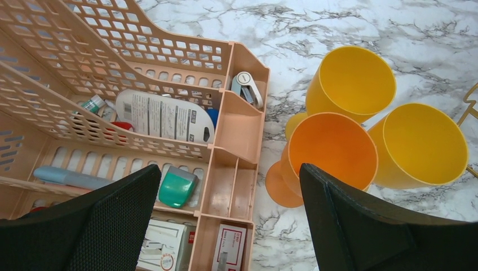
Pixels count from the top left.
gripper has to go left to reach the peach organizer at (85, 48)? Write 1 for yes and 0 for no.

1

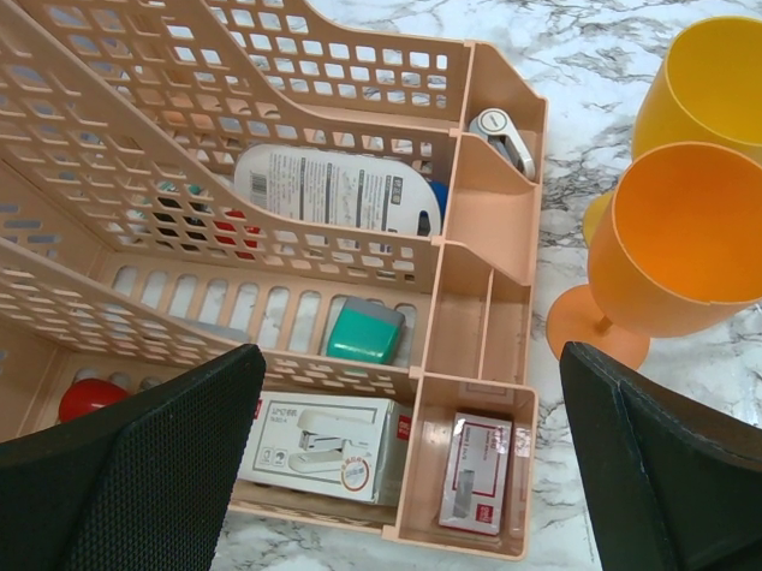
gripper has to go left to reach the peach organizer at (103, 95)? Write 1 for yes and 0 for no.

1

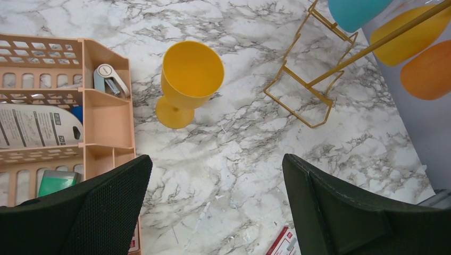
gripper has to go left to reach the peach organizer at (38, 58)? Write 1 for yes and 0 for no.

1

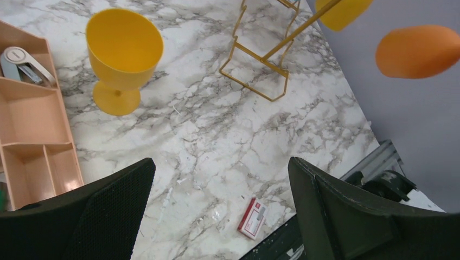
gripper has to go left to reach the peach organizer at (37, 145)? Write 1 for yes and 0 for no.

1

